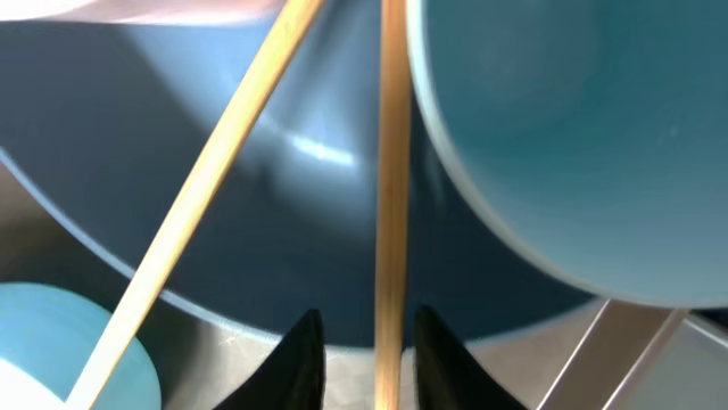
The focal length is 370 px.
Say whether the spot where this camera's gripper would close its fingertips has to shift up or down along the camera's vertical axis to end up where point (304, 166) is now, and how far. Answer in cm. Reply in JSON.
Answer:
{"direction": "up", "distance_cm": 4.8}

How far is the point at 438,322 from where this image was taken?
3.45 inches

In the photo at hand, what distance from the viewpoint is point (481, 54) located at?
0.384 ft

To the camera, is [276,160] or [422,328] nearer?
[422,328]

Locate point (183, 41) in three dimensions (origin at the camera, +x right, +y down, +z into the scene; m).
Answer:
(-0.058, -0.053, 0.120)

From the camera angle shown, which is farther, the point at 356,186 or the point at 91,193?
the point at 356,186

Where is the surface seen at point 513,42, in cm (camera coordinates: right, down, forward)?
(4.8, -5.1, 11.6)

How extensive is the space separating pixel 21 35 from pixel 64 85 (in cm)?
1.4

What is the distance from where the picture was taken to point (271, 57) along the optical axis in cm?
8.9

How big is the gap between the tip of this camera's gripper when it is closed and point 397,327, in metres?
0.011

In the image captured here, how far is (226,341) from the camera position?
0.159 metres

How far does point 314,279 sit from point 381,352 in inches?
1.25

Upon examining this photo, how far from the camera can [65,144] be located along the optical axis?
97mm

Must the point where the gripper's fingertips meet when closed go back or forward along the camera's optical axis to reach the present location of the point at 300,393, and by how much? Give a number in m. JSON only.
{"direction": "back", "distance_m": 0.029}

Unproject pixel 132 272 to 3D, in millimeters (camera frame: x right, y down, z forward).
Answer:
(-61, 19, 98)

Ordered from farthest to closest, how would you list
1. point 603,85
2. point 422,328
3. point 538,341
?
point 538,341 → point 603,85 → point 422,328

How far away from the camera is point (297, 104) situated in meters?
0.128

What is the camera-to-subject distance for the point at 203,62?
12.3 centimetres

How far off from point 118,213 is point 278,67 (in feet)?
0.197

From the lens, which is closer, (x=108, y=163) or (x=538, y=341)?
(x=108, y=163)

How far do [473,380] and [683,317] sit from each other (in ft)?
0.418

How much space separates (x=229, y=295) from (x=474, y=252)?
75 millimetres

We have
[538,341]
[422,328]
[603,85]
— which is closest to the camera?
[422,328]

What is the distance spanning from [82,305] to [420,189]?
0.455ft

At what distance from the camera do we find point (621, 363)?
146mm

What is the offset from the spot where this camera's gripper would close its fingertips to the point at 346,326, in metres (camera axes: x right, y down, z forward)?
(-0.004, 0.001, 0.012)

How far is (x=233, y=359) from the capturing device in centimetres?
16.2
